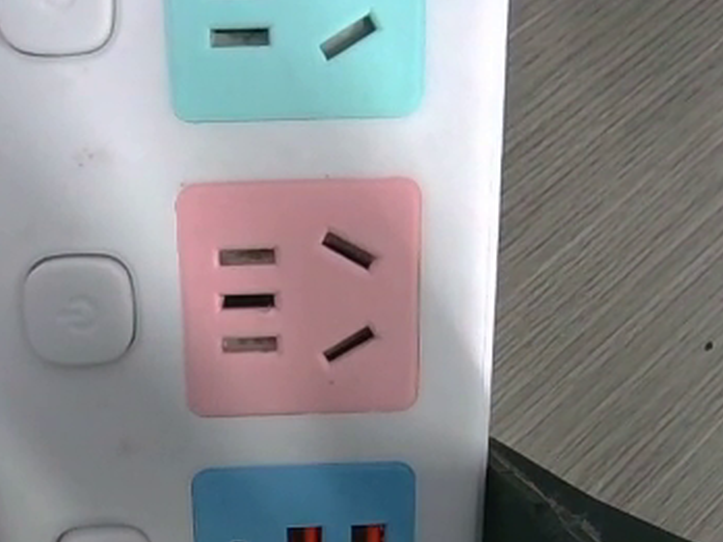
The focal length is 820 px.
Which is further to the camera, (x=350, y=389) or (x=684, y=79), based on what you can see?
(x=684, y=79)

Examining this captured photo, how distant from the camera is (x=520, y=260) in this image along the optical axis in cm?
20.2

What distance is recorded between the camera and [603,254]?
0.711 ft

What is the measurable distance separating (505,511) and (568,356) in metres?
0.101

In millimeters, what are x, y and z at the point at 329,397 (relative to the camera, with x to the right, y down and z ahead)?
(-5, 18, 116)

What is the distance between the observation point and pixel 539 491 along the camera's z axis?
114 millimetres

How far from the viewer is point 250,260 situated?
11.1 cm

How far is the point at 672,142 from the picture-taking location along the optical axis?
0.222 m

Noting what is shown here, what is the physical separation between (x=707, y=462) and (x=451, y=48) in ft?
0.636

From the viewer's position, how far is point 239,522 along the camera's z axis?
0.381 feet

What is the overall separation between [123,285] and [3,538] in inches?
1.69

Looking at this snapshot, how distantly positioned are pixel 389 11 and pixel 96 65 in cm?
3.8

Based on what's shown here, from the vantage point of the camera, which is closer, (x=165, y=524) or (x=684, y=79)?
(x=165, y=524)

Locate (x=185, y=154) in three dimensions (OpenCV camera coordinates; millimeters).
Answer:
(-23, -15, 107)

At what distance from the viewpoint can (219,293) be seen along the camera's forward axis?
111 mm

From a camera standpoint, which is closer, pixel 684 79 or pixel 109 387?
pixel 109 387

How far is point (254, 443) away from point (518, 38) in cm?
11.7

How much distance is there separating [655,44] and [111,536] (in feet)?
0.570

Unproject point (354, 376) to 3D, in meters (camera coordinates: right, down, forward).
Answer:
(-0.001, 0.015, 0.116)

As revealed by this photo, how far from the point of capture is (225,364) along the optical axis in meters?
0.112

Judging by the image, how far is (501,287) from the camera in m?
0.200
